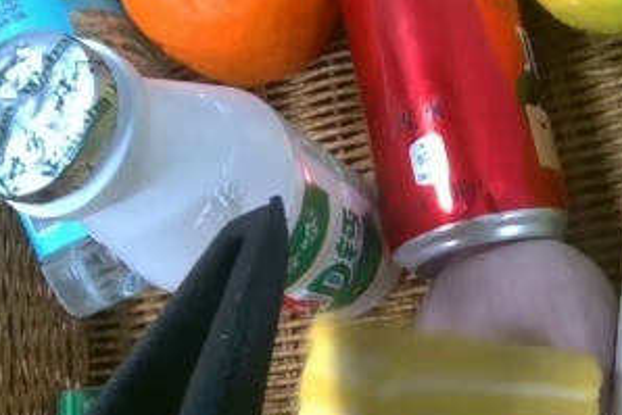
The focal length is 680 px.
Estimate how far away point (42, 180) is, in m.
0.11
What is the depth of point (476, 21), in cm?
20.0
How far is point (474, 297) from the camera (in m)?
0.18
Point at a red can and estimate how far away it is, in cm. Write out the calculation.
Location: (470, 184)
Endpoints: (360, 81), (528, 47)
Apparent size = √((528 - 360)² + (81 - 47)²) = 171 px
True size ≈ 5.2 cm
Distance = focal length · true size / apparent size = 680 · 5.2 / 171 = 20.7 cm
